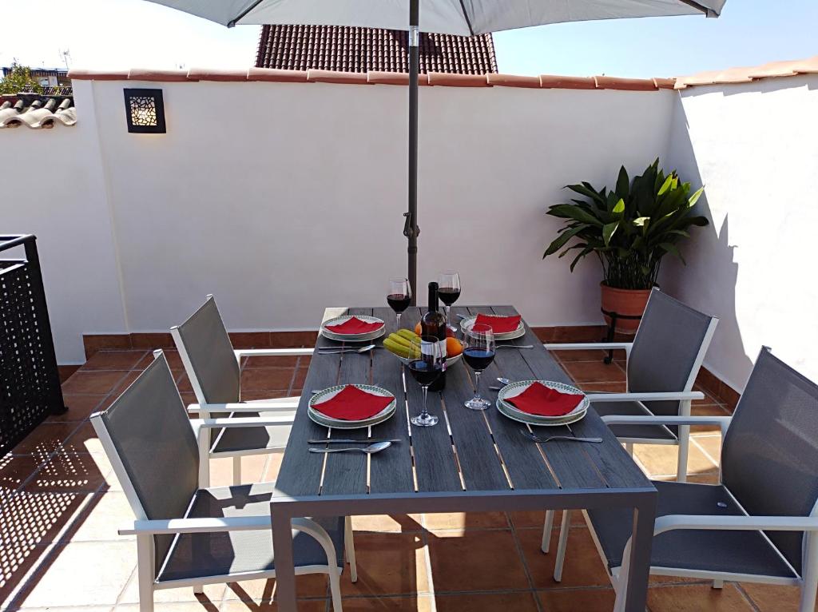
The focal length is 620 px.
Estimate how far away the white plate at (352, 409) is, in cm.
162.1
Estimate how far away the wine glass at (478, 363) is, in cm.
163.3
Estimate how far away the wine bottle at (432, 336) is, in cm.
187.9
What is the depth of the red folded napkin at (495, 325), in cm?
234.4
